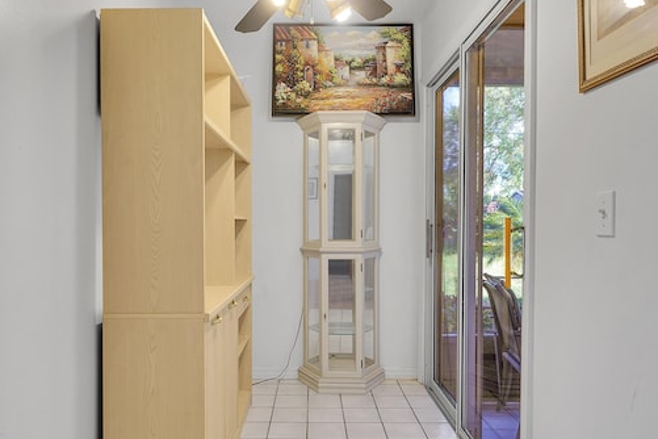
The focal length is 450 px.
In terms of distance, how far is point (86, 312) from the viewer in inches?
59.7

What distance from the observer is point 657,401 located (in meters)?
1.00

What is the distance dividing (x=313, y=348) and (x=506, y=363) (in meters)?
1.60

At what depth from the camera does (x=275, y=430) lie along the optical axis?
2.53m

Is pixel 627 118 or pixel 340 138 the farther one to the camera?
pixel 340 138

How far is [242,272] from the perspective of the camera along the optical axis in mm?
2844

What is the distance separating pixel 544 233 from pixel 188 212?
4.07 ft

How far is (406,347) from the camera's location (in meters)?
3.41

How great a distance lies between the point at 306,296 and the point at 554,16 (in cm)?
234

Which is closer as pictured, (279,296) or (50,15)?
(50,15)

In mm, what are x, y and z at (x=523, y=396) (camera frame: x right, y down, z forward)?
(695, 635, 1626)

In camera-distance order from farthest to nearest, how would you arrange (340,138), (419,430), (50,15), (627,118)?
(340,138)
(419,430)
(50,15)
(627,118)

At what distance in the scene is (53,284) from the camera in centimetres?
132

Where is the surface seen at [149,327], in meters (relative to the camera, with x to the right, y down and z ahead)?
(-0.66, 0.40, 1.61)

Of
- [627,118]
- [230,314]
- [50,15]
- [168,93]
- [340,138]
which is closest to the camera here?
[627,118]

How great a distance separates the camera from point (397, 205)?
3377mm

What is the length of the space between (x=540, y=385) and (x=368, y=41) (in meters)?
2.62

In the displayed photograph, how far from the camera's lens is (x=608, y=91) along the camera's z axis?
1178 mm

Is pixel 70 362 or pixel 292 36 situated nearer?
pixel 70 362

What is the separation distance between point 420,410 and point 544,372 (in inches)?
59.9

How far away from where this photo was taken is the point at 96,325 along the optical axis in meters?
1.59

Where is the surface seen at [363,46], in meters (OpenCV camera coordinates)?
(0.25, -1.27, 3.31)

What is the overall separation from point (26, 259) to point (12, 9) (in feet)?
2.18
